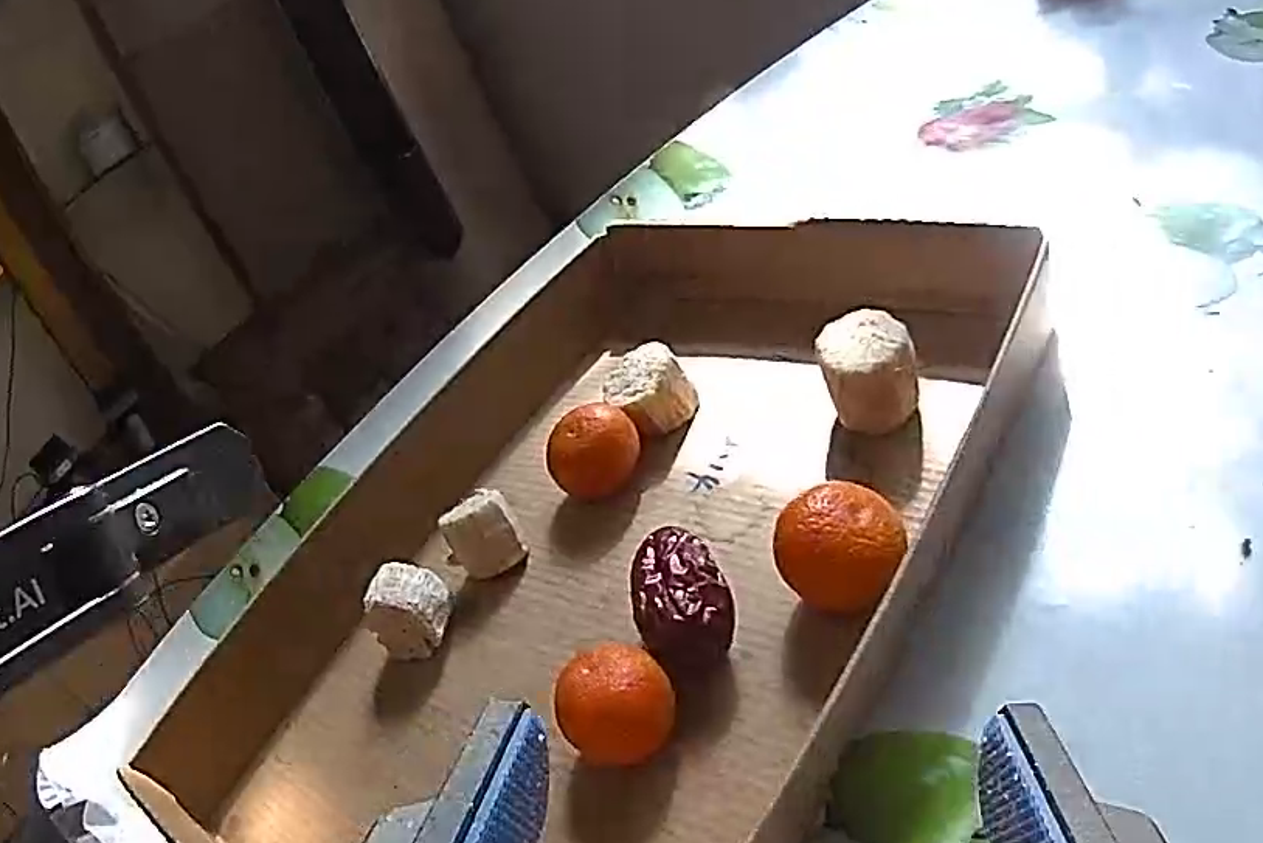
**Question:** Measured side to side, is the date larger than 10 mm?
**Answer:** Yes.

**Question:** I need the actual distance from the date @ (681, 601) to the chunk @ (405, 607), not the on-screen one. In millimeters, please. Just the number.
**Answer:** 101

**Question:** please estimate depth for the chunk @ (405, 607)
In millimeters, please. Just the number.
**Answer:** 288

